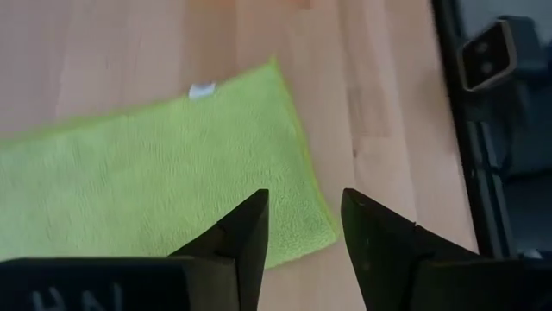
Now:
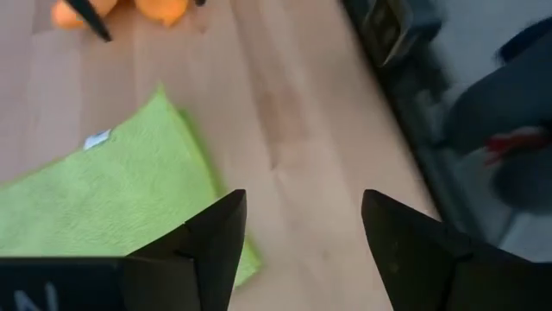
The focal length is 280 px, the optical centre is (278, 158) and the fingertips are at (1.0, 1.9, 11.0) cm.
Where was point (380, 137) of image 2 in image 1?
[445, 152]
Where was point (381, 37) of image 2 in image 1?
[479, 66]
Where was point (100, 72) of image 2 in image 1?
[206, 22]
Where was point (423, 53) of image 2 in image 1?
[515, 92]
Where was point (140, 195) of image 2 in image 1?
[240, 155]
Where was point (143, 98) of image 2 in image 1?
[245, 61]
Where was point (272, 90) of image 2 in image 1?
[363, 85]
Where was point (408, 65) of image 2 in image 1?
[487, 97]
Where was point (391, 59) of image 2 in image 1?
[479, 88]
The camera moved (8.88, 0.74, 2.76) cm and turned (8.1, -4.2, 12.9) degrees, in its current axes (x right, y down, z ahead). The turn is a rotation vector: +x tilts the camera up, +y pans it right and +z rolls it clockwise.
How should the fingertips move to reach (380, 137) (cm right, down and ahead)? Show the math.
In image 1: (445, 152)
Lens distortion: small
Corrected for the turn = (445, 152) rotated by (-8.1, 4.2, -12.9) degrees = (472, 151)
Parallax in x = 472 - 380 = 92 px
Pixels from centre = 472 - 278 = 194 px
Depth = (focal length · move right - pixels from centre · move ahead) / parallax = (280 · 8.88 - 194 · 2.76) / 92 = (2486.4 - 535.44) / 92 = 1950.96 / 92 = 21.2 cm
Right of the camera = (x - centre x) · depth / focal length = (380 - 278) · 21.2 / 280 = 7.7 cm
Down from the camera = (y - centre y) · depth / focal length = (137 - 158) · 21.2 / 280 = -1.6 cm
From the fingertips = (right, down, depth) - fingertips = (7.7, -1.6, 21.2) - (1.0, 1.9, 11.0) = (6.7, -3.5, 10.2) cm
Between the fingers? no
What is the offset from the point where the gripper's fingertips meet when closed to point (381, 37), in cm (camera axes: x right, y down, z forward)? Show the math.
In image 1: (479, 66)
Lens distortion: small
Corrected for the turn = (479, 66) rotated by (-8.1, 4.2, -12.9) degrees = (479, 60)
Parallax in x = 479 - 381 = 98 px
Pixels from centre = 479 - 278 = 201 px
Depth = (focal length · move right - pixels from centre · move ahead) / parallax = (280 · 8.88 - 201 · 2.76) / 98 = (2486.4 - 554.76) / 98 = 1931.64 / 98 = 19.7 cm
Right of the camera = (x - centre x) · depth / focal length = (381 - 278) · 19.7 / 280 = 7.2 cm
Down from the camera = (y - centre y) · depth / focal length = (37 - 158) · 19.7 / 280 = -8.5 cm
From the fingertips = (right, down, depth) - fingertips = (7.2, -8.5, 19.7) - (1.0, 1.9, 11.0) = (6.2, -10.4, 8.7) cm
Between the fingers? no
